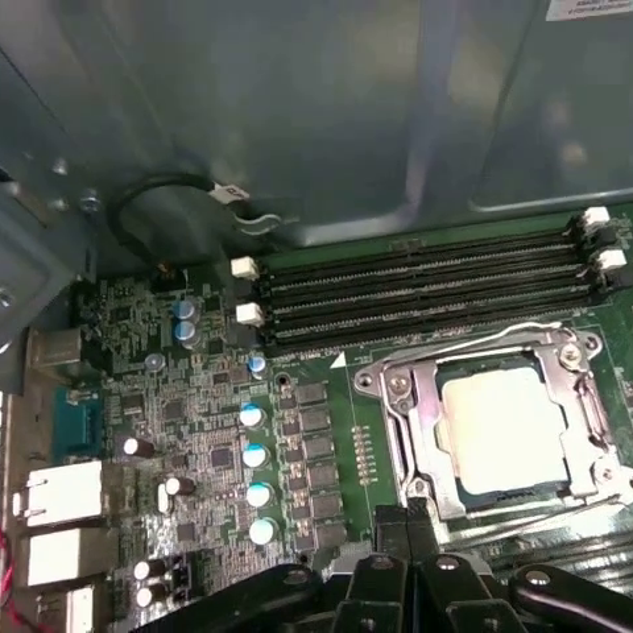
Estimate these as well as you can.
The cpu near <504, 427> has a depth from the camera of 195 millimeters.
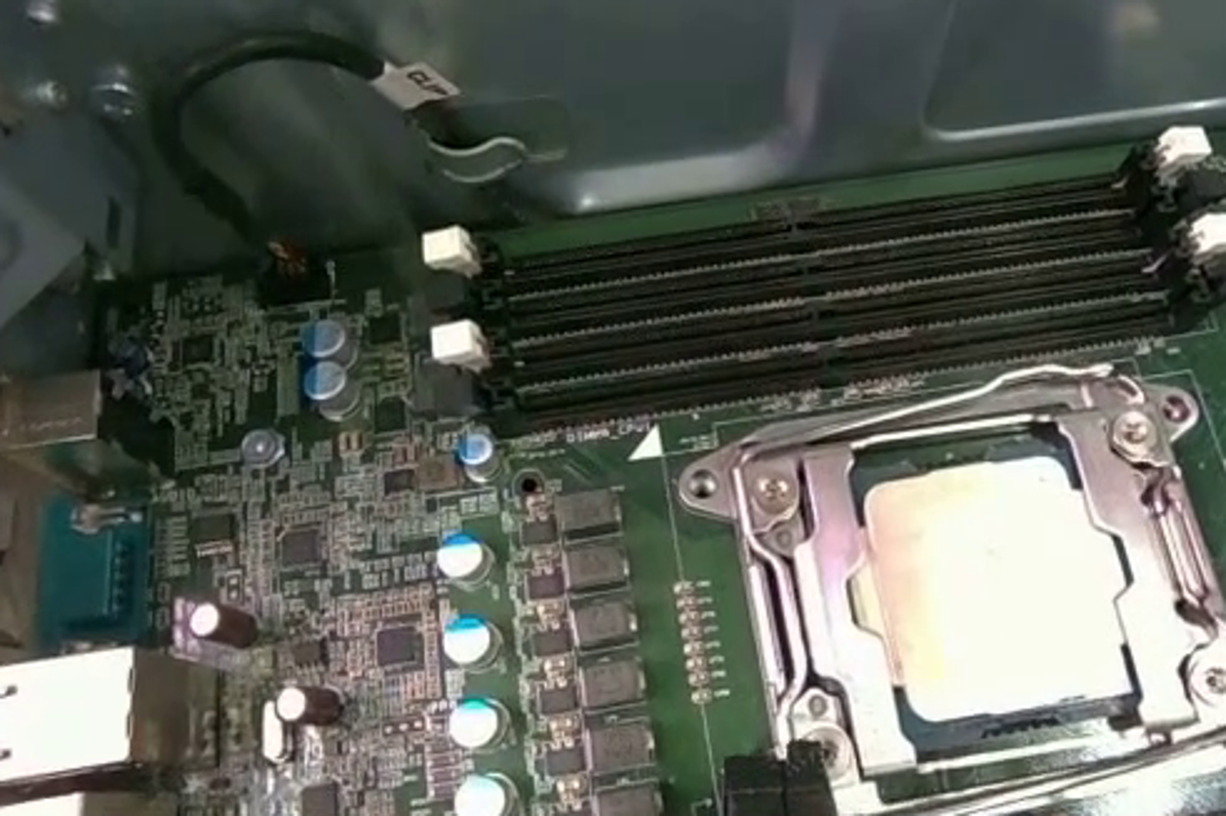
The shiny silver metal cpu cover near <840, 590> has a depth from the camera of 175 millimeters.
